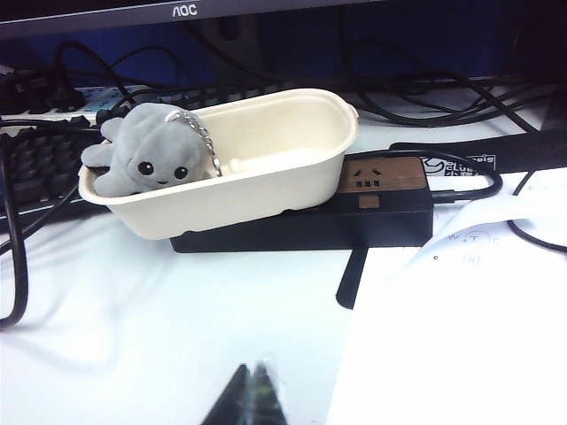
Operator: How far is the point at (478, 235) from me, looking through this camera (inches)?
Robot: About 11.1 inches from the camera.
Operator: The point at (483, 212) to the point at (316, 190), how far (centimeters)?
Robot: Looks like 12.1 centimeters.
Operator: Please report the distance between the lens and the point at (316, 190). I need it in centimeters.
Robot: Somewhere near 26.6 centimeters.
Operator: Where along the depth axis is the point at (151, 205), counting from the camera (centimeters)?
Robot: Looks like 24.6 centimeters.
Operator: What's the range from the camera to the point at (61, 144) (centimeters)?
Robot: The depth is 40.4 centimeters.
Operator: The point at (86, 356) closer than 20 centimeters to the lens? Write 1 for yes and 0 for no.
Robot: 0
